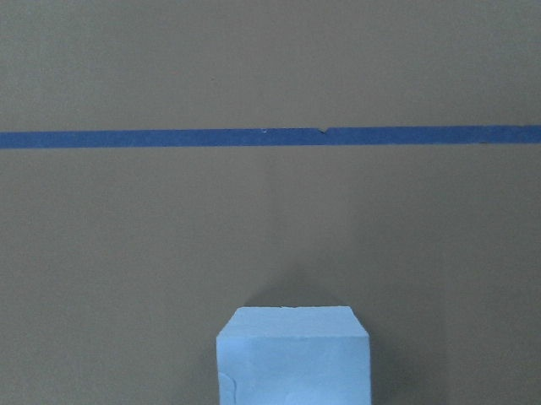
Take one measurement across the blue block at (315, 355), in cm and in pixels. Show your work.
Real size ≈ 5.8 cm
Endpoints: (217, 355), (368, 355)
Apparent size = 368 − 217 = 151 px
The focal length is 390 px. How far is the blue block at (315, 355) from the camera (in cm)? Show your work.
Depth = focal length × real size / apparent size = 390 × 5.8 / 151 = 15.0 cm
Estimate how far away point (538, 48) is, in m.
0.213
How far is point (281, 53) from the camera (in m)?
0.225
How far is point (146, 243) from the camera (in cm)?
22.5
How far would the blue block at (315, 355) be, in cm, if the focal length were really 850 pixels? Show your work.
Depth = focal length × real size / apparent size = 850 × 5.8 / 151 = 32.6 cm
